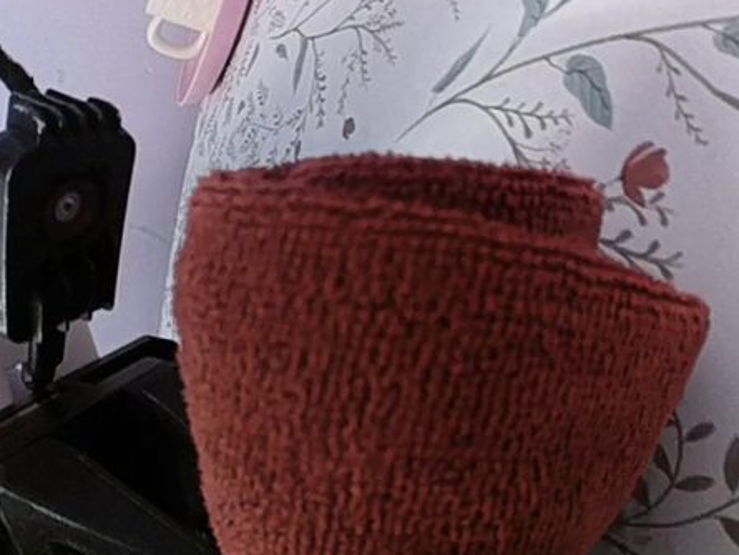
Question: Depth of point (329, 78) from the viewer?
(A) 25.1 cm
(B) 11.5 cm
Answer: (A)

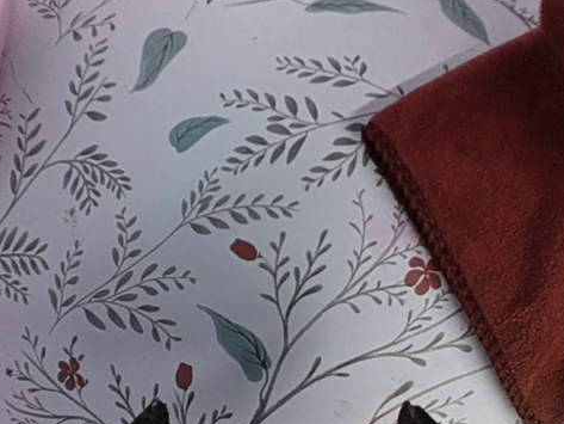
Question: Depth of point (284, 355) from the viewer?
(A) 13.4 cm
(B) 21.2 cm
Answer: (A)

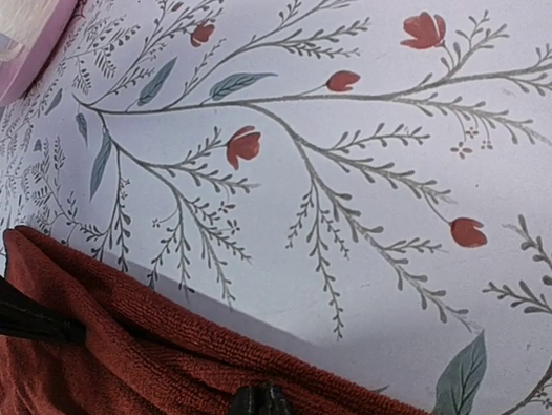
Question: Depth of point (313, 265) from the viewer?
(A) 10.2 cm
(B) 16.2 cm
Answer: (A)

